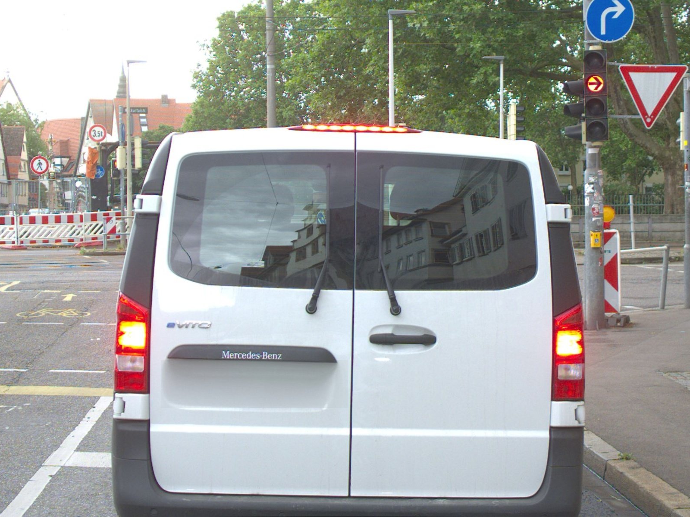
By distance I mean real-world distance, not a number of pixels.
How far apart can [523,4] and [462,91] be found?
24.0 ft

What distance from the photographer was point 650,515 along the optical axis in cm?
781

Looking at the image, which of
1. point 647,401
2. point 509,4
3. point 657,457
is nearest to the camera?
point 657,457

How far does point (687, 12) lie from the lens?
2025 inches

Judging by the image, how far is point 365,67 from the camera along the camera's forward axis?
47.8m

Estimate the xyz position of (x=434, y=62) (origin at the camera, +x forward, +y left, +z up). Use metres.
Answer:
(44.40, -2.68, 5.86)

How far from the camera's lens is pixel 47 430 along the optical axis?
33.4ft

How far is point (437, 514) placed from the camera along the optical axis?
5480mm

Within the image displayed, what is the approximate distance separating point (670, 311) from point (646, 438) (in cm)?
1150

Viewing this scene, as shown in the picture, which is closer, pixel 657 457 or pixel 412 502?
pixel 412 502

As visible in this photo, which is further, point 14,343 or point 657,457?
point 14,343

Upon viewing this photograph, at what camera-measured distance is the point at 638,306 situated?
2243 cm

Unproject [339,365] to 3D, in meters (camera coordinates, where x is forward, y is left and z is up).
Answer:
(5.42, 0.02, -0.39)

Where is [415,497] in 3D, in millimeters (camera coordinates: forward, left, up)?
(5460, -262, -878)

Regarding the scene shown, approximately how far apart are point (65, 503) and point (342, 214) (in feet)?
10.2

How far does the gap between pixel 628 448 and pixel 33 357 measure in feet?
23.2

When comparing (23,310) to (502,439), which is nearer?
(502,439)

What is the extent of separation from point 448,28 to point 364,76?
649 cm

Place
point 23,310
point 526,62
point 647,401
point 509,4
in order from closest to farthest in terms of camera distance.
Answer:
1. point 647,401
2. point 23,310
3. point 509,4
4. point 526,62

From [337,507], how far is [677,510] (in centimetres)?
260

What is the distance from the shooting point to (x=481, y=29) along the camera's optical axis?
4182 cm

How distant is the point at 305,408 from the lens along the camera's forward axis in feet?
17.8

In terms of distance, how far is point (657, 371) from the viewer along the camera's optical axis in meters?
13.6
